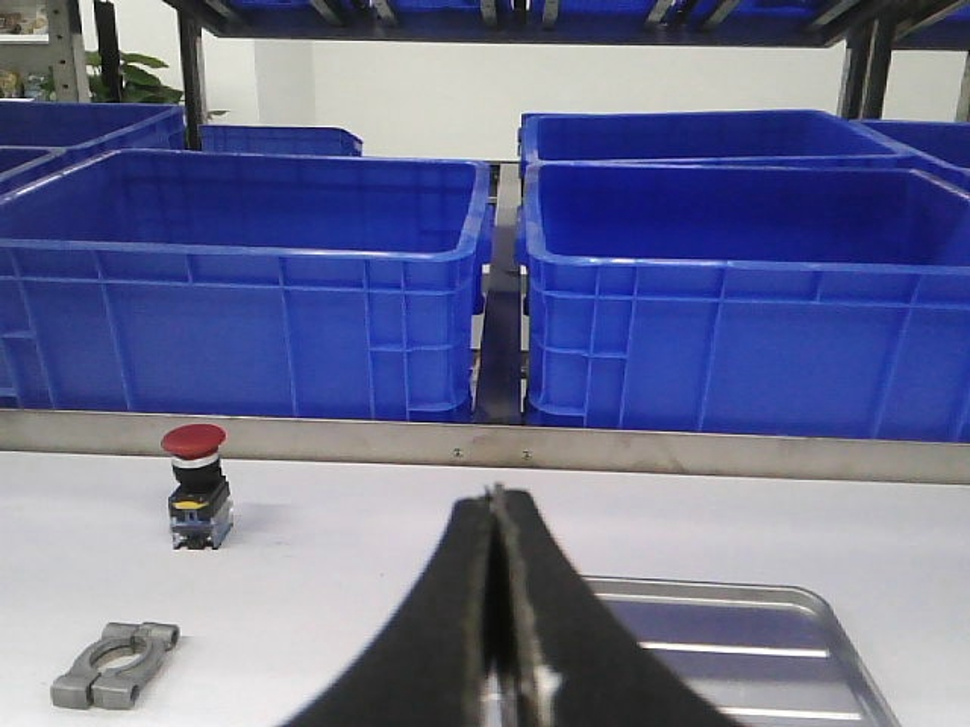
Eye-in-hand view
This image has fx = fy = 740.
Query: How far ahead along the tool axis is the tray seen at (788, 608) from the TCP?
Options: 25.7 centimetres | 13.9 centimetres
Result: 25.7 centimetres
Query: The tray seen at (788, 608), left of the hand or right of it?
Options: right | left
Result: right
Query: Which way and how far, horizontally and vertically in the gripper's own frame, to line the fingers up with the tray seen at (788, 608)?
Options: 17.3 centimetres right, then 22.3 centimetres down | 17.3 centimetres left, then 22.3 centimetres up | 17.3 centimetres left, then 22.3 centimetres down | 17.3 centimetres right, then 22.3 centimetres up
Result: 17.3 centimetres right, then 22.3 centimetres down
